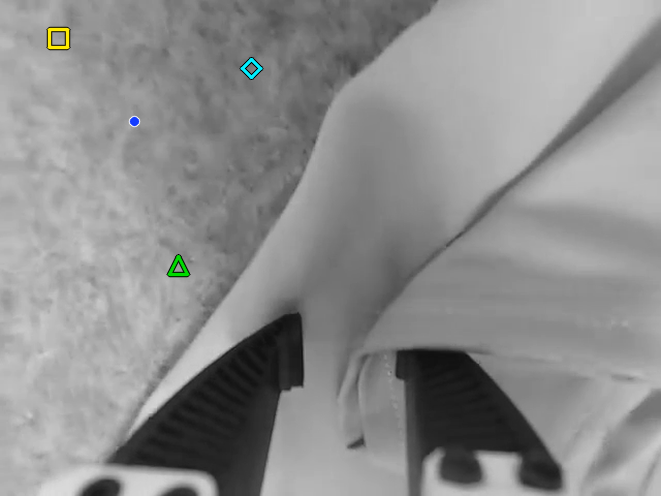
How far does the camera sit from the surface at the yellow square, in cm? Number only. 10.9
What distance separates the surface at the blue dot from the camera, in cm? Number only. 11.3
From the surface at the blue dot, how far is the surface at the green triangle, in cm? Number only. 3.7
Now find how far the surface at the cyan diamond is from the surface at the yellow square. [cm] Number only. 4.6
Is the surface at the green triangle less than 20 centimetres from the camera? Yes
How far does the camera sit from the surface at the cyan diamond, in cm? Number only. 10.8
